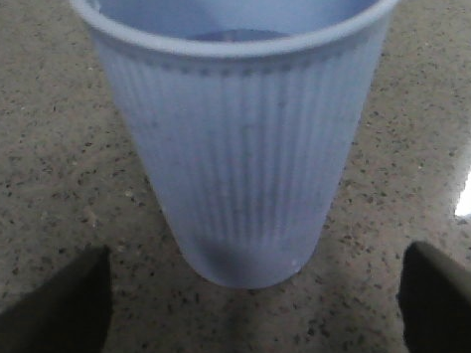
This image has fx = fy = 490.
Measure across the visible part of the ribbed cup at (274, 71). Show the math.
Real span ~ 7.2 cm
Edges: (131, 136), (389, 20)
Apparent span = sqrt((389 - 131)**2 + (136 - 20)**2) = 283 px
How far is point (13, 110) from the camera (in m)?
0.256
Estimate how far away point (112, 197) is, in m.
0.210
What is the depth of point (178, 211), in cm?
14.6
